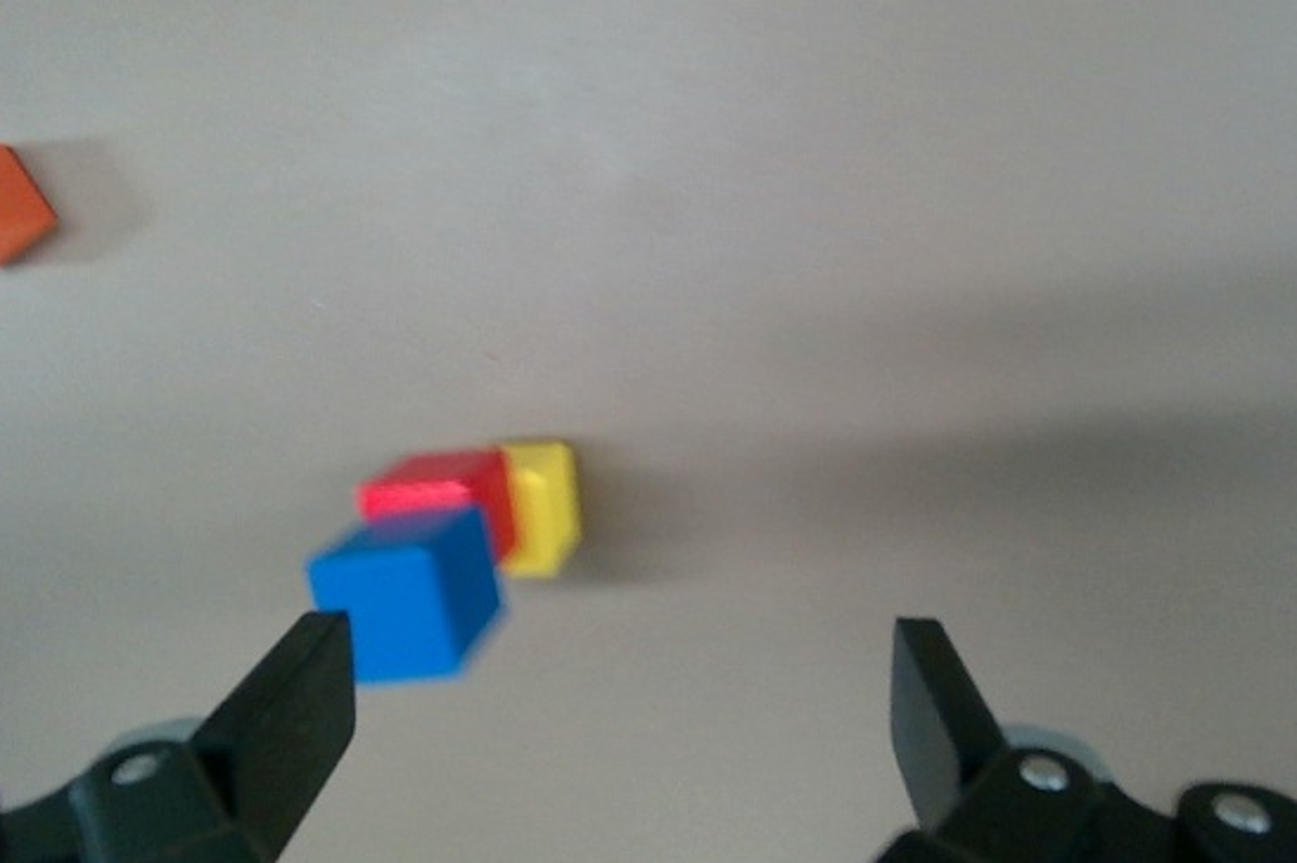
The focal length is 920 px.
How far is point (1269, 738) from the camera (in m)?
0.432
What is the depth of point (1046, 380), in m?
0.424
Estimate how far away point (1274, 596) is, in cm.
42.2
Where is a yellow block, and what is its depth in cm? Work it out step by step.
Location: (541, 468)
Edge pixels: (538, 441), (541, 576)
Size in the image = √((541 − 538)² + (576 − 441)²) = 135 px
Actual size ≈ 6.4 cm
Depth = focal length × actual size / size in the image = 920 × 6.4 / 135 = 43.6 cm
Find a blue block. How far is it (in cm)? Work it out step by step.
Location: (416, 582)
Edge pixels: (389, 517), (425, 677)
Size in the image = √((425 − 389)² + (677 − 517)²) = 164 px
Actual size ≈ 6.1 cm
Depth = focal length × actual size / size in the image = 920 × 6.1 / 164 = 34.2 cm
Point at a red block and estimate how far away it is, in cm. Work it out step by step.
Location: (427, 482)
Edge pixels: (359, 506), (510, 506)
Size in the image = 510 − 359 = 151 px
Actual size ≈ 6.3 cm
Depth = focal length × actual size / size in the image = 920 × 6.3 / 151 = 38.4 cm
